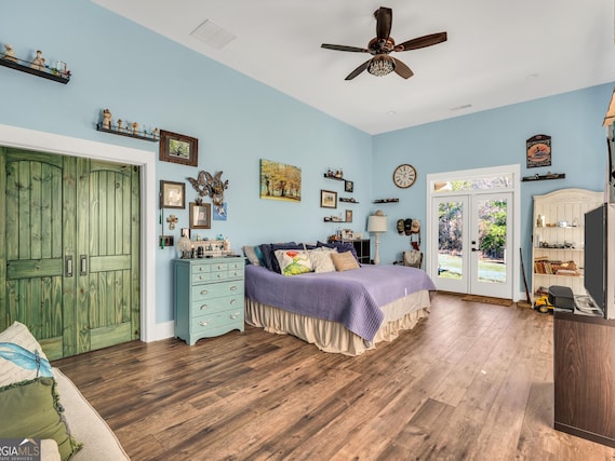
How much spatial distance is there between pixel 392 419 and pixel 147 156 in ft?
11.1

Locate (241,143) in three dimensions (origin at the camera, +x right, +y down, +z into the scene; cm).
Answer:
(-91, -121, 439)

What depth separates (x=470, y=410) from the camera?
6.96 feet

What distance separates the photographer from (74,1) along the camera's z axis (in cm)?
296

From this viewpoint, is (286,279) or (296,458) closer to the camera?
(296,458)

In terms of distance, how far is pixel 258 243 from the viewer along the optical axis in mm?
4628

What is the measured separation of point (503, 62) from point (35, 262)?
5.58m

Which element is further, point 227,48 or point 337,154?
point 337,154

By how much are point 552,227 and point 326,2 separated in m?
4.58

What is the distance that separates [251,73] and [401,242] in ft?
14.0

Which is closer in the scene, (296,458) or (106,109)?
(296,458)

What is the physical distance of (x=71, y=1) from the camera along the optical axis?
295cm

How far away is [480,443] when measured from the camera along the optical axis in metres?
1.80

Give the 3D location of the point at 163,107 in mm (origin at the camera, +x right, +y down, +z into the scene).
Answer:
(-1611, -1386, 3587)

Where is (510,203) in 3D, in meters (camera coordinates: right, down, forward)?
(3.51, -0.47, 5.30)

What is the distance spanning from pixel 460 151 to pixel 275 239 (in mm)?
3844

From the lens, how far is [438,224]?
241 inches

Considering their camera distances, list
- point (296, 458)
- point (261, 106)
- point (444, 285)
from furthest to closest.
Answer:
1. point (444, 285)
2. point (261, 106)
3. point (296, 458)

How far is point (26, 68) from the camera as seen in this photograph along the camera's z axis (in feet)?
8.70

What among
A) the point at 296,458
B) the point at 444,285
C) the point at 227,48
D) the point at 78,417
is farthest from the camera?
the point at 444,285

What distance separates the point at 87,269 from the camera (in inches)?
126

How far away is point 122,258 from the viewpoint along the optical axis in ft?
11.3

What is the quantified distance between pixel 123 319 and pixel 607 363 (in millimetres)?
4091
